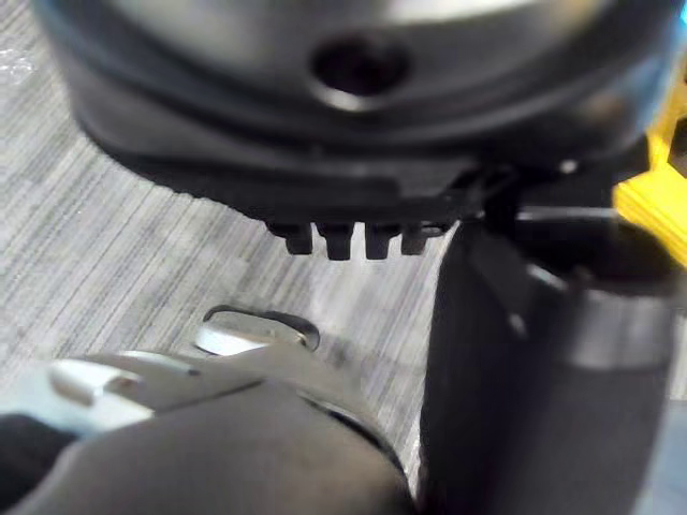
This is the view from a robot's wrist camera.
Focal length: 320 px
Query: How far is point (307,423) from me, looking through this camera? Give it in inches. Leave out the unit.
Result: 2.9
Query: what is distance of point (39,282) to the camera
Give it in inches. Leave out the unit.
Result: 20.6
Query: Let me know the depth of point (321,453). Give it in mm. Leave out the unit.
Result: 87
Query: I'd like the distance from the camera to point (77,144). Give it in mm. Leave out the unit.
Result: 543
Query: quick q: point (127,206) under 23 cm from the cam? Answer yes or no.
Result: No
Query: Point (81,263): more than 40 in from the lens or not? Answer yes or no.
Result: No
